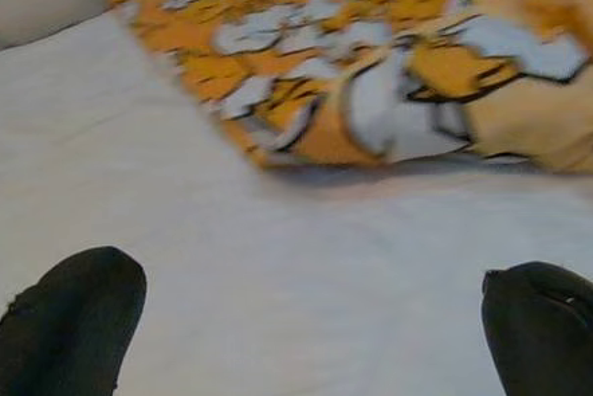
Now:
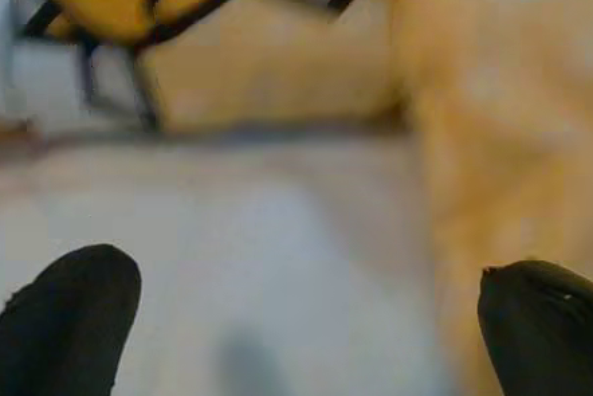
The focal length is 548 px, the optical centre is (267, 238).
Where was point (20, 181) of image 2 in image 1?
[375, 178]
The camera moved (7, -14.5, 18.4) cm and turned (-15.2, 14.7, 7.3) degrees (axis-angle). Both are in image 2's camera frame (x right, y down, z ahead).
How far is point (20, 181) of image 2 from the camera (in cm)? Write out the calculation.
In image 1: (375, 178)
Lens distortion: small
Corrected for the turn = (375, 178) rotated by (15.2, -14.7, -7.3) degrees = (216, 19)
Shift in x = 216 - 20 = 196 px
Pixels from centre = 216 - 267 = -51 px
Depth = (focal length * move right - pixels from centre * move ahead) / shift = (548 * 7 - (-51) * 18.4) / 196 = (3836 - (-938.4)) / 196 = 4774.4 / 196 = 24.4 cm
